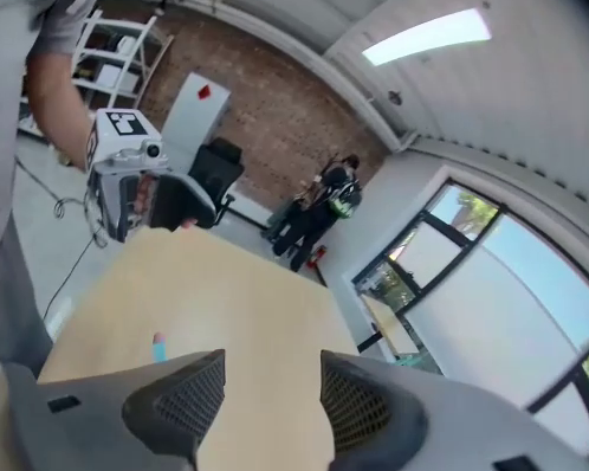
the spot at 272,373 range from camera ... 40cm
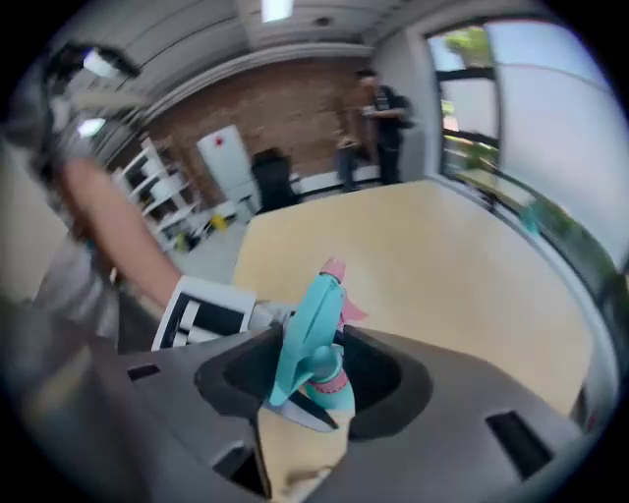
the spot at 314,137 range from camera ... 221cm
